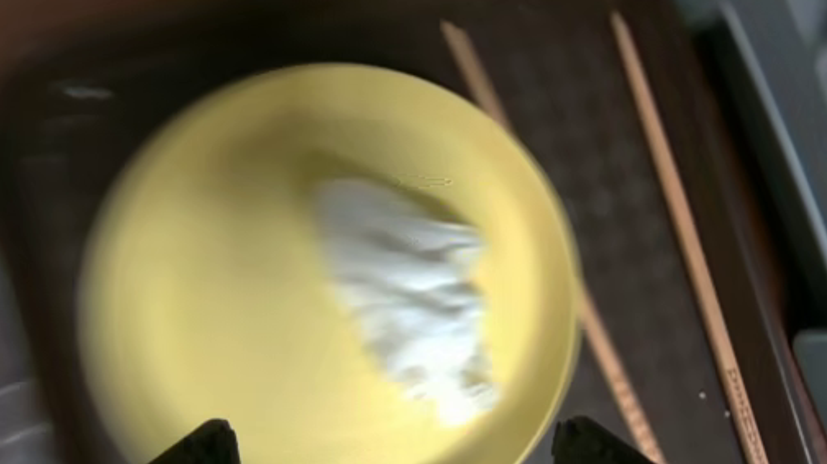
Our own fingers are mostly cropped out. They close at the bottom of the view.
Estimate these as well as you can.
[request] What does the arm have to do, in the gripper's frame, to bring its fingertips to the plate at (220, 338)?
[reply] Move 2.6 in to the left, 1.9 in down and 4.1 in forward.
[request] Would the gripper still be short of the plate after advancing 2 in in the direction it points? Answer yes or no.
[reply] yes
